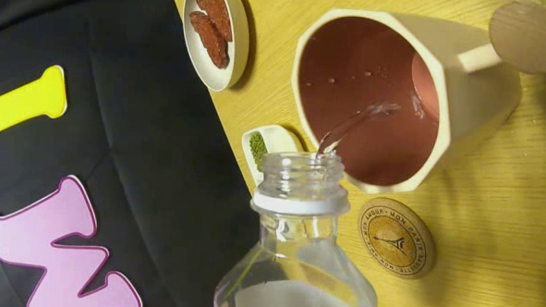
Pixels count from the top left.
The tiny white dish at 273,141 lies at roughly 39.9 cm from the camera.
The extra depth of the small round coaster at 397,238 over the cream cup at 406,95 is 7.5 cm.
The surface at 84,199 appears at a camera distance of 55.5 cm.
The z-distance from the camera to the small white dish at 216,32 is 41.8 cm.
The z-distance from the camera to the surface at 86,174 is 57.1 cm.
